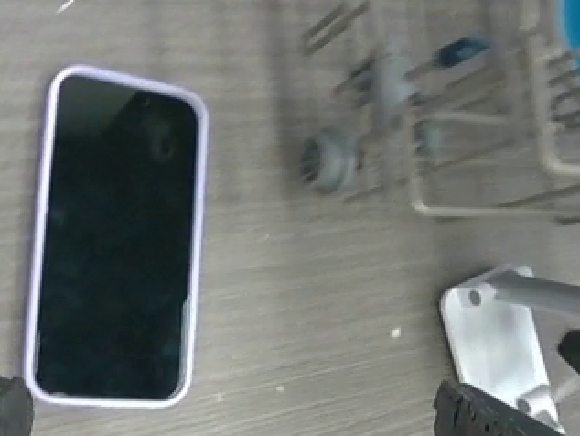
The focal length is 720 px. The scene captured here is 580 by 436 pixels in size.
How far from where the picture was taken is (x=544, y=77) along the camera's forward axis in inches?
9.87

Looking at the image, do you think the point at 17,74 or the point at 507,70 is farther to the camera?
the point at 507,70

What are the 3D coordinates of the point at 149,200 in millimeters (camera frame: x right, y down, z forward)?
(-65, -8, 333)

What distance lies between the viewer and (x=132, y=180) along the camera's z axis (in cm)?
33.1

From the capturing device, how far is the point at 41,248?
30.4cm

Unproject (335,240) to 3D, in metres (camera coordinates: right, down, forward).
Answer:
(0.024, 0.013, 0.393)

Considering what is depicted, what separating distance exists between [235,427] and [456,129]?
22.8 centimetres

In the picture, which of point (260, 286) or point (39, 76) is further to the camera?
point (260, 286)

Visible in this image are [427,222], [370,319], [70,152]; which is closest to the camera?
[70,152]

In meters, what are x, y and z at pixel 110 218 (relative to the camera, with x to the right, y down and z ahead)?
(-0.081, 0.001, 0.322)

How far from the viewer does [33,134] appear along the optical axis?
1.054ft

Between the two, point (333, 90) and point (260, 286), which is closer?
point (260, 286)

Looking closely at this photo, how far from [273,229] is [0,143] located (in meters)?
0.14

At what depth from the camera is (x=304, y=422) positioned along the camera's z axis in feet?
1.20

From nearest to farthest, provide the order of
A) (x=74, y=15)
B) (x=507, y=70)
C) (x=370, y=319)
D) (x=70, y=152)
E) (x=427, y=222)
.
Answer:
(x=70, y=152) → (x=74, y=15) → (x=370, y=319) → (x=427, y=222) → (x=507, y=70)

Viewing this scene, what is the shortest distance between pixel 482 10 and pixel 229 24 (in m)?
0.18

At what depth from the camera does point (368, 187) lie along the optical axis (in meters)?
0.41

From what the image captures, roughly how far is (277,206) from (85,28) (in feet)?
0.41

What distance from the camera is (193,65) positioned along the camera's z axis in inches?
14.49

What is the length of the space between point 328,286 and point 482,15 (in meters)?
0.21

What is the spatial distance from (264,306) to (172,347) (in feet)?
0.19

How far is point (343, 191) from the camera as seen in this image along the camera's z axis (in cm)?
40.2

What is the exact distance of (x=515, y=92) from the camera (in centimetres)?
48.0
